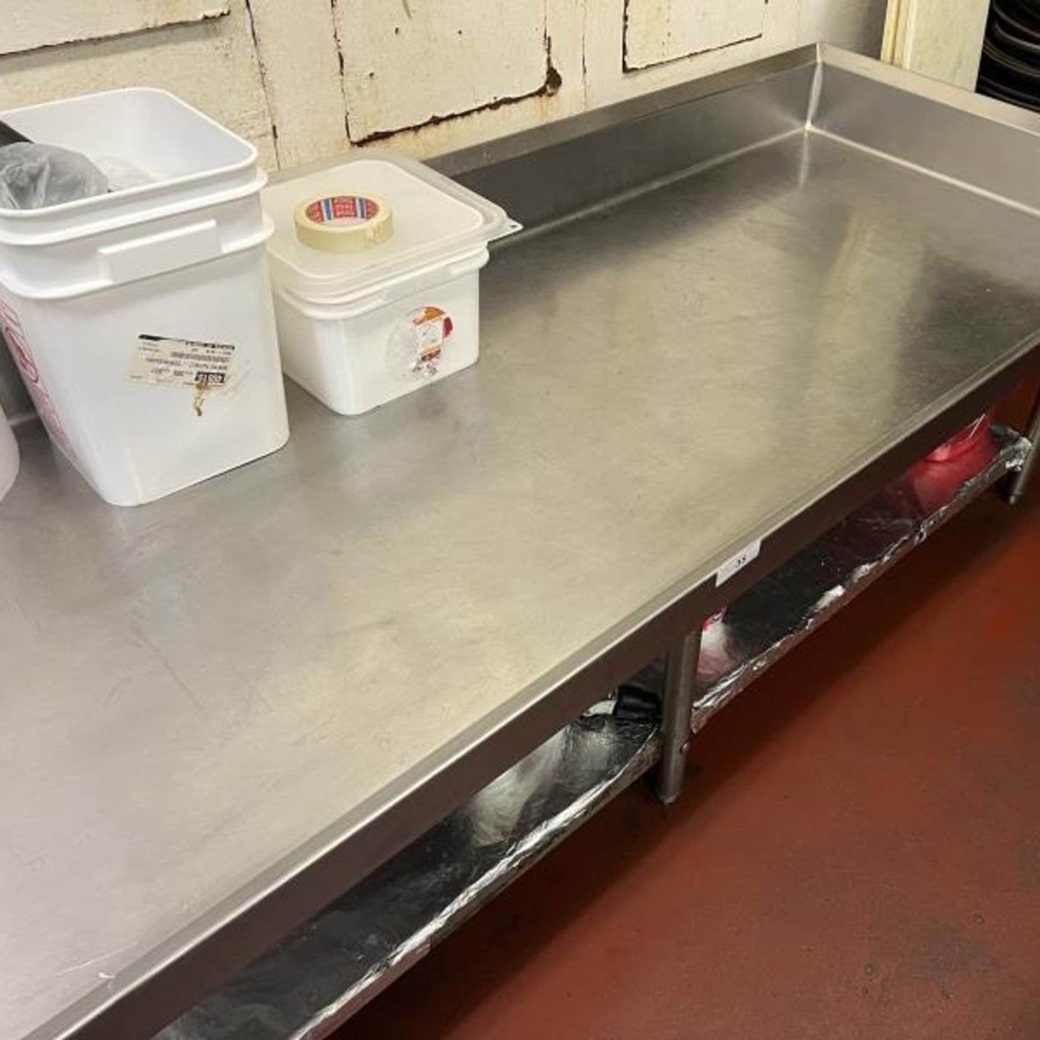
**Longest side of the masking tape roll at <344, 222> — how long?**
0.10 m

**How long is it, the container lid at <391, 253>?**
0.25 m

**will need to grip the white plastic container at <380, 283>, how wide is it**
0.24 m

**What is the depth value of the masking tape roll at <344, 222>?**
1.60 m

